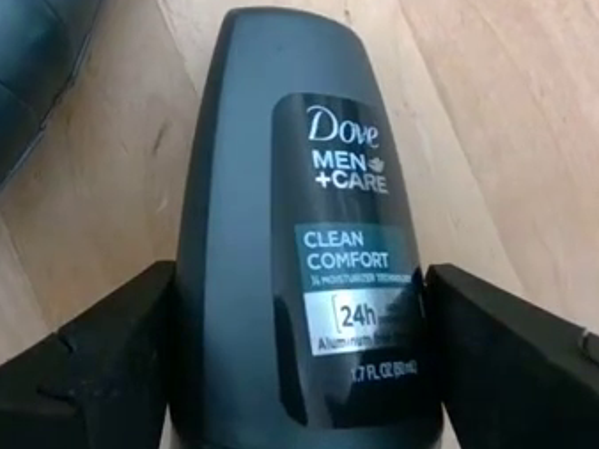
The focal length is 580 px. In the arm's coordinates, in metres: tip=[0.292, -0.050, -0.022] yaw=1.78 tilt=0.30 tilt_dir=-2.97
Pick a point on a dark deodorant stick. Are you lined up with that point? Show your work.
Dark deodorant stick: pixel (289, 254)
Where the gripper would land: (296, 283)
Gap right in the picture ≈ -0.004 m
Gap up in the picture ≈ 0.009 m
Picture right, in the arm's axes = (cos(yaw), sin(yaw)) = (cos(1.78), sin(1.78)) = (-0.208, 0.978)
Picture up, in the arm's axes = (-sin(yaw), cos(yaw)) = (-0.978, -0.208)
Move = gap right × picture right + gap up × picture up = -0.004 × (-0.208, 0.978) + 0.009 × (-0.978, -0.208) = (-0.008, -0.006) m
Target = tip + move = (0.292, -0.050) + (-0.008, -0.006) = (0.284, -0.056) m
Distance to move = √((-0.008)² + (-0.006)²) = 0.010 m
Lined up (within 0.02 m)? 0.010 < 0.02, so yes
